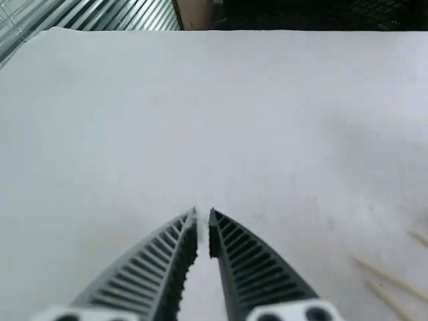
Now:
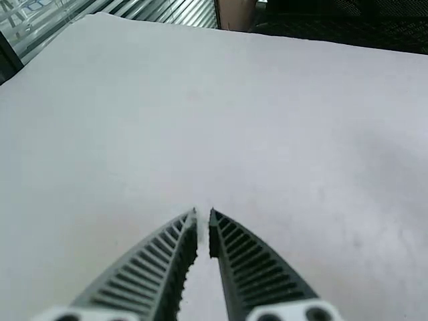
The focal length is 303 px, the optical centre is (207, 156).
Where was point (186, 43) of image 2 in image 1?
[145, 48]
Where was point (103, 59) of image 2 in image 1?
[62, 74]
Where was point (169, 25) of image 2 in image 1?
[127, 32]
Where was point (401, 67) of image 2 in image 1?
[356, 47]
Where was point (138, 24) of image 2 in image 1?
[94, 35]
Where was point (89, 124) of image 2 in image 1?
[55, 142]
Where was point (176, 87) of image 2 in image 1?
[139, 94]
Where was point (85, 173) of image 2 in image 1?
[55, 193]
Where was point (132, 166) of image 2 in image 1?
[102, 179]
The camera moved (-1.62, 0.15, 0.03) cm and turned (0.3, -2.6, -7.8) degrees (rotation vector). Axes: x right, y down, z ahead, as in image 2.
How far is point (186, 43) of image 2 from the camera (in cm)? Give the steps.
Same point in image 1: (145, 48)
Lens distortion: small
Without the rotation = (145, 48) rotated by (-0.3, 2.6, 7.8) degrees = (174, 44)
Shift in x = 174 − 186 = -12 px
Pixels from centre = 174 − 207 = -33 px
Depth = (focal length × move right − pixels from centre × move ahead) / shift = (303 × (-1.62) − (-33) × 0.03) / (-12) = (-490.86 − (-0.99)) / (-12) = -489.87 / (-12) = 40.8 cm
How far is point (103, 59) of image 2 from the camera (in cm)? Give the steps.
Same point in image 1: (62, 74)
Lens distortion: small
Without the rotation = (62, 74) rotated by (-0.3, 2.6, 7.8) degrees = (91, 60)
Shift in x = 91 − 103 = -12 px
Pixels from centre = 91 − 207 = -116 px
Depth = (focal length × move right − pixels from centre × move ahead) / shift = (303 × (-1.62) − (-116) × 0.03) / (-12) = (-490.86 − (-3.48)) / (-12) = -487.38 / (-12) = 40.6 cm
